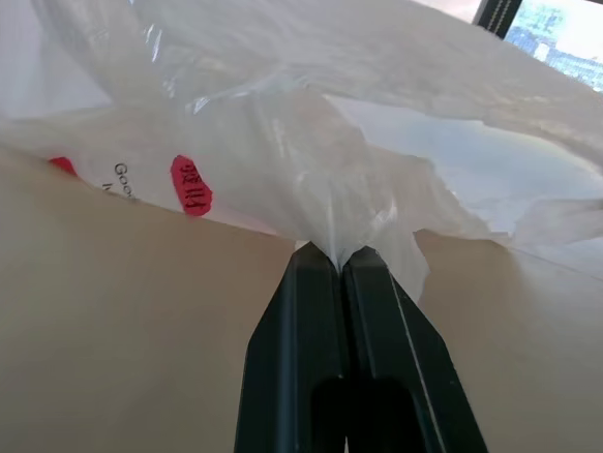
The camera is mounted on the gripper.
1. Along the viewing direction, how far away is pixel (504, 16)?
approximately 76.4cm
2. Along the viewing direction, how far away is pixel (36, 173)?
approximately 21.1cm
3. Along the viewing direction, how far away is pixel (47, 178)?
approximately 20.9cm
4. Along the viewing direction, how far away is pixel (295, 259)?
approximately 8.2cm
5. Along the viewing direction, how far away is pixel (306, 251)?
approximately 8.4cm
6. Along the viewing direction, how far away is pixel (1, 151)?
approximately 21.5cm
